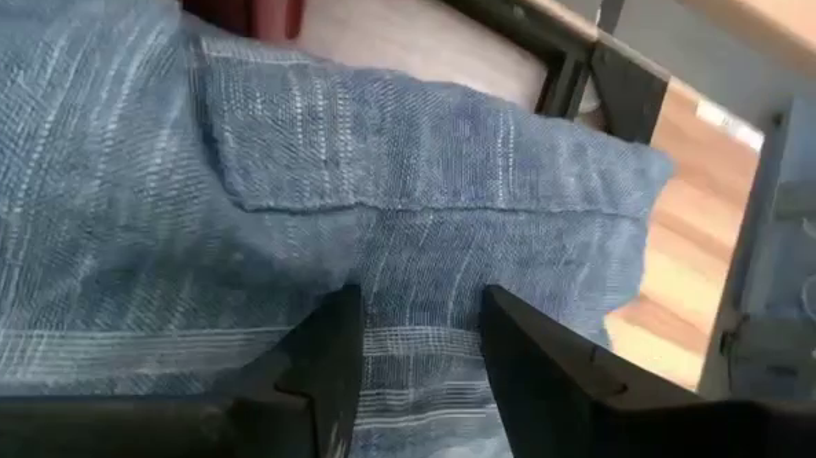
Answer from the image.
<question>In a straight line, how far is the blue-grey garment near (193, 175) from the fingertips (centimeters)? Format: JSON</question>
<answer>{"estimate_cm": 6.0}</answer>
